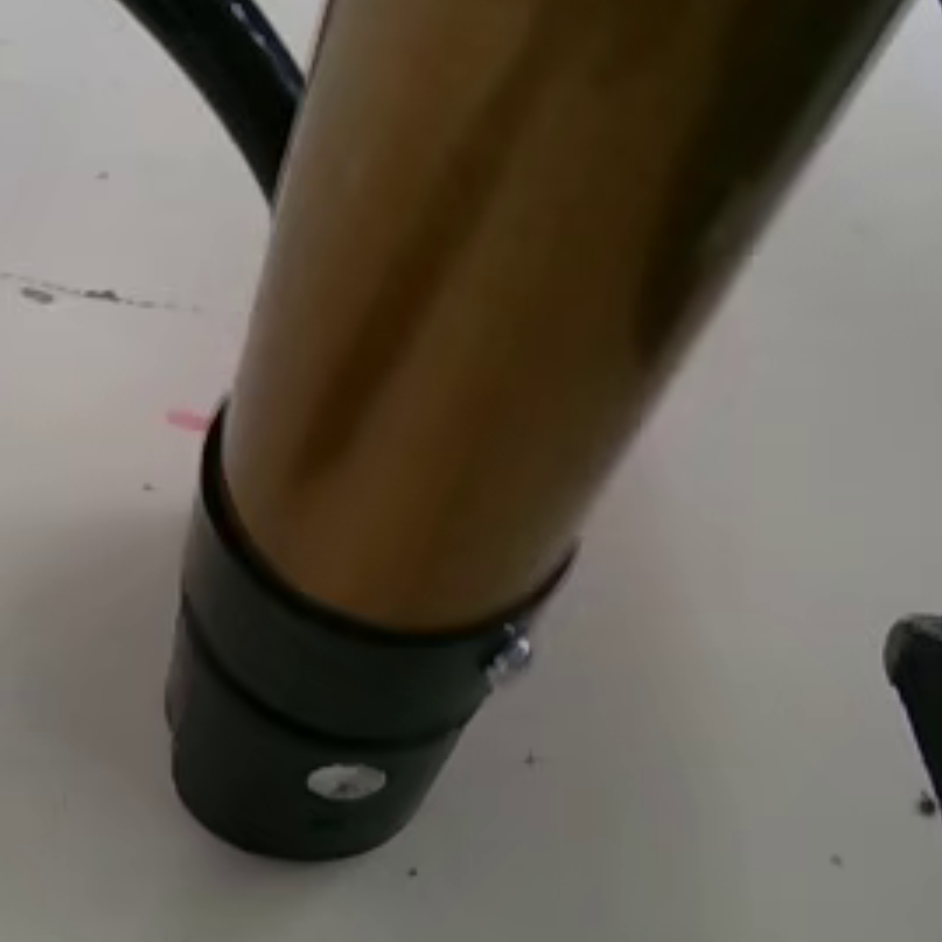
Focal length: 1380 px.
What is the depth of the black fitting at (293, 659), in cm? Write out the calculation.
Physical size ≈ 2.4 cm
Edges: (183, 610), (461, 734)
Size in pixels = √((461 - 183)² + (734 - 610)²) = 304 px
Depth = focal length × physical size / size in pixels = 1380 × 2.4 / 304 = 10.9 cm
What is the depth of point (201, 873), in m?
0.12
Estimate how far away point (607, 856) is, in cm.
12.3
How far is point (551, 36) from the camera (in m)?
0.06
